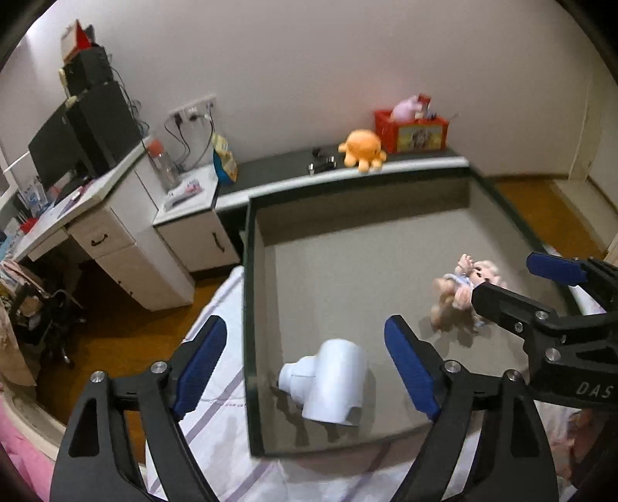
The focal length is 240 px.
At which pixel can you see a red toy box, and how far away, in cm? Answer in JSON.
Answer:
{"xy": [411, 129], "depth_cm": 87.8}

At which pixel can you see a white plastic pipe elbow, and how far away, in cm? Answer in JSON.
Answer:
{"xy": [328, 382], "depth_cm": 11.9}

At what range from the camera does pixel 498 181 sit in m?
1.35

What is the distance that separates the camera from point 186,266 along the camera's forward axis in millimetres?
1086

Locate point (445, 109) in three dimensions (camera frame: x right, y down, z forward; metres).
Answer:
(0.807, -0.817, 0.981)

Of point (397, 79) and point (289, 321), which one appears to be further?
point (397, 79)

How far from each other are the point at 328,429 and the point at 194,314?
3.552 ft

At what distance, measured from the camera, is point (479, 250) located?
21.5 centimetres

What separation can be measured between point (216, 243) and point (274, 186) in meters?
0.35

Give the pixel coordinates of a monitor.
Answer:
(77,155)

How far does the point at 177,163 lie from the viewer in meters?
1.03

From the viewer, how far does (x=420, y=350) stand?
0.08m

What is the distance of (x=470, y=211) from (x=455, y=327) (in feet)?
0.56

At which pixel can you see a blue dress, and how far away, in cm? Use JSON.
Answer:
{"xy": [460, 286], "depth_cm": 15.1}

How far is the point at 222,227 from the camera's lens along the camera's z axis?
93.6 centimetres

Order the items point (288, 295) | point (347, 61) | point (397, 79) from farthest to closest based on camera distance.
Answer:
point (397, 79)
point (347, 61)
point (288, 295)

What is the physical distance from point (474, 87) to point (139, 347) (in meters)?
2.37

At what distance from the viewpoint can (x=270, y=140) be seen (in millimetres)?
1065

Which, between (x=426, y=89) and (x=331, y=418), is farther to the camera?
(x=426, y=89)

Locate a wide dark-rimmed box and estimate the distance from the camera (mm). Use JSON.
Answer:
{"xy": [247, 278], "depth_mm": 176}

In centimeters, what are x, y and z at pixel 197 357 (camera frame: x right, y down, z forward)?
(-4.0, 3.9, 7.8)

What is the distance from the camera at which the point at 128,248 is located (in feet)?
2.43

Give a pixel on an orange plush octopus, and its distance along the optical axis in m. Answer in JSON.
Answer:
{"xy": [363, 149], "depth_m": 0.857}
